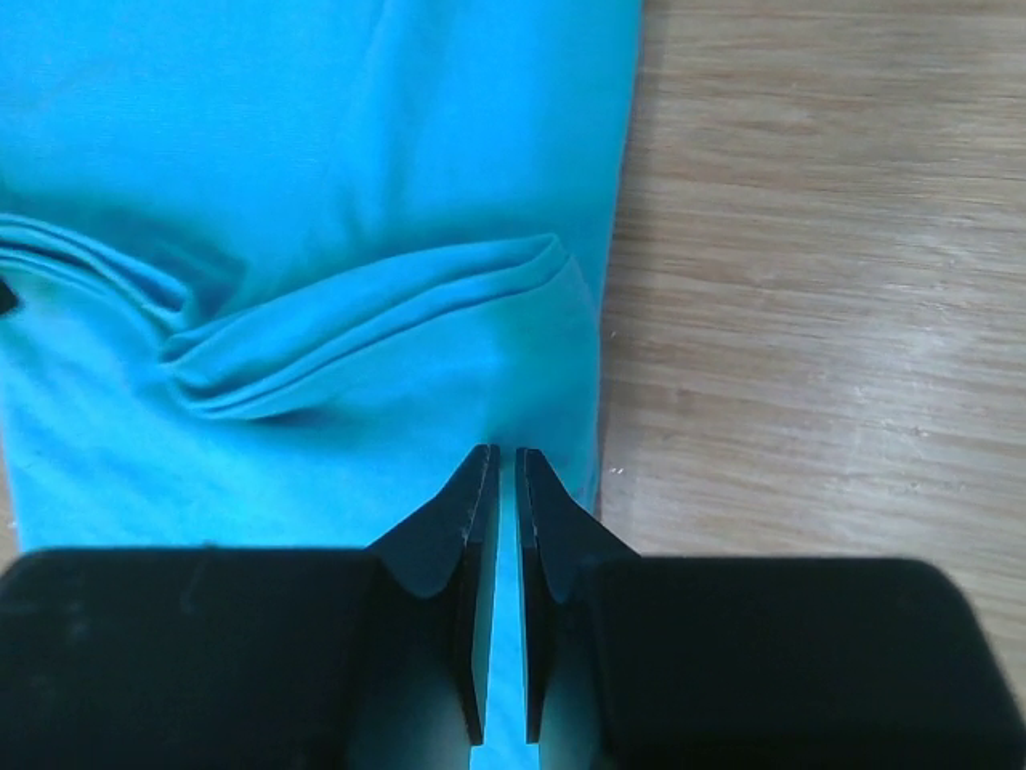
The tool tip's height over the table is 2.9 centimeters.
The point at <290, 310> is 1.5 centimeters above the table.
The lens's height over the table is 15.9 centimeters.
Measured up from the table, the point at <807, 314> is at 0.0 centimeters.
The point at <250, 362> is 1.6 centimeters above the table.
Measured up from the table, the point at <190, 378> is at 1.7 centimeters.
